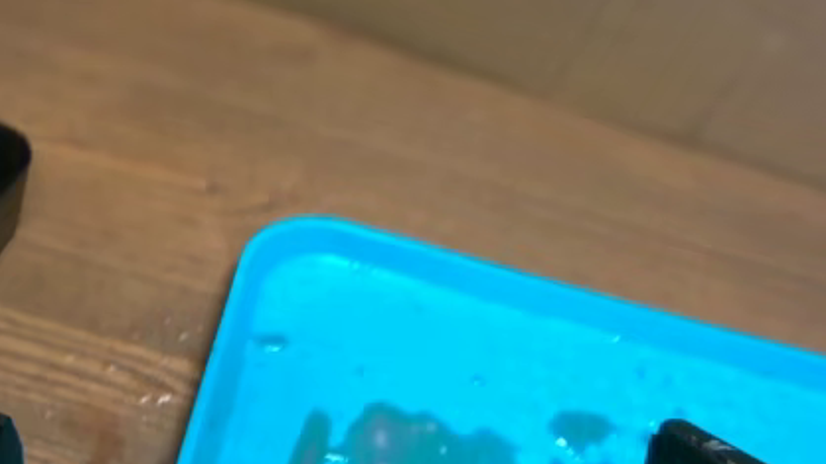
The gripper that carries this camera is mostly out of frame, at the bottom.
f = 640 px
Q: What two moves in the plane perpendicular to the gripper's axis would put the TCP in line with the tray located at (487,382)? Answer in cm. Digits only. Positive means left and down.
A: -7.3, 13.1
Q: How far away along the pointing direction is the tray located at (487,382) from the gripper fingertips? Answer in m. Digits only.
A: 0.171
